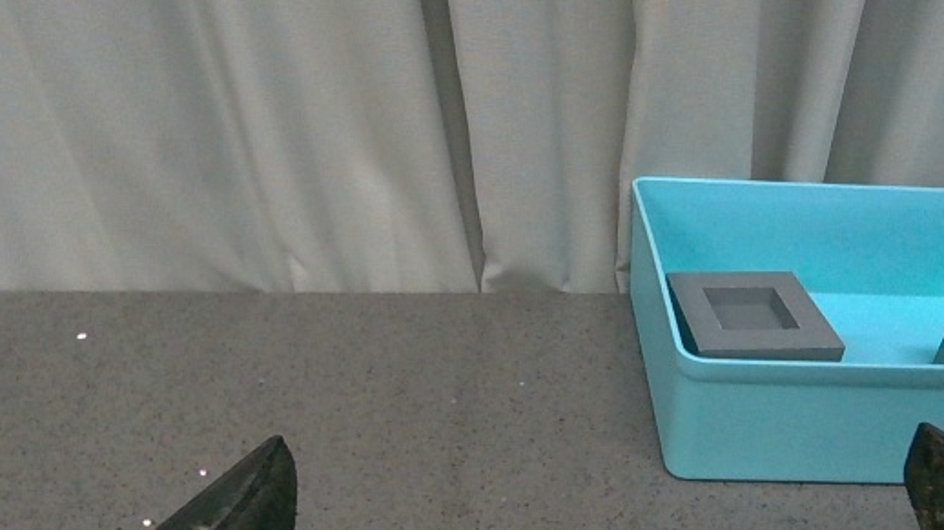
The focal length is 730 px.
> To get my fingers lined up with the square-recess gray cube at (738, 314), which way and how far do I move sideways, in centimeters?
Right by 13.2 centimeters
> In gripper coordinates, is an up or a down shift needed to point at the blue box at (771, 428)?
Down
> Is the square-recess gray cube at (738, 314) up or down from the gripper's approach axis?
Down
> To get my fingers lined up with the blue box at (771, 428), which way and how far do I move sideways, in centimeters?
Right by 13.3 centimeters
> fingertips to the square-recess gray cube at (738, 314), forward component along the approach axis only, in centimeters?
33.3 centimeters
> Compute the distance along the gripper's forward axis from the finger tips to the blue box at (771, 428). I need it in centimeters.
25.0 centimeters
